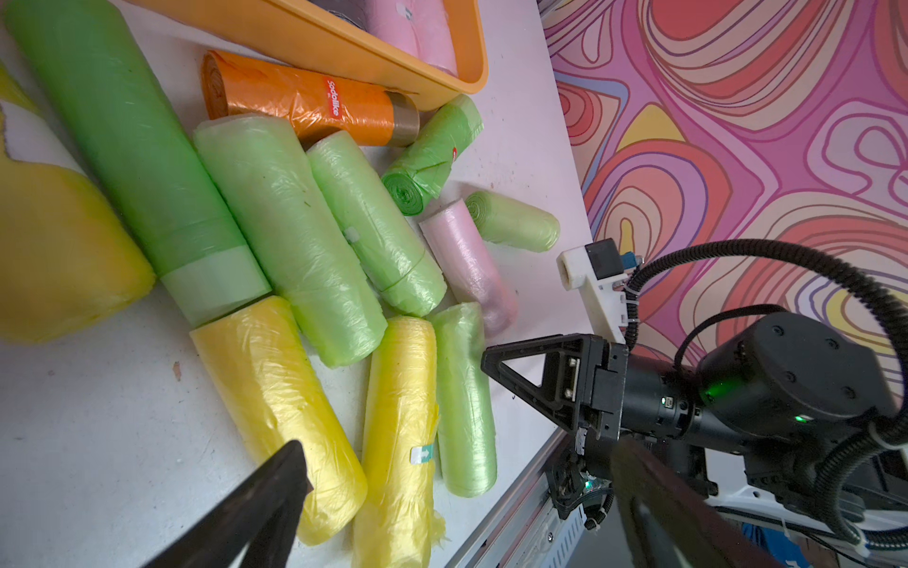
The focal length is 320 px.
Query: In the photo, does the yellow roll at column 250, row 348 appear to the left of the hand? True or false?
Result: True.
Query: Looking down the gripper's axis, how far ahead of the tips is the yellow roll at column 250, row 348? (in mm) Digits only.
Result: 67
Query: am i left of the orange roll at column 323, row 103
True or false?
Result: False.
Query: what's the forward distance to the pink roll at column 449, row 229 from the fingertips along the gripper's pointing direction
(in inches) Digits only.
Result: 8.5
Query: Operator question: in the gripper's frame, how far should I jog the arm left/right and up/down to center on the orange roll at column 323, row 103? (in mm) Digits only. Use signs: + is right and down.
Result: -90, -91
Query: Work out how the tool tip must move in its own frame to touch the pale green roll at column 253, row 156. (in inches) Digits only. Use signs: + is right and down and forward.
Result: -4.3, -2.6, 4.6
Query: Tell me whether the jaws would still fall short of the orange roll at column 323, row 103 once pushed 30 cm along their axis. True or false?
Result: False.
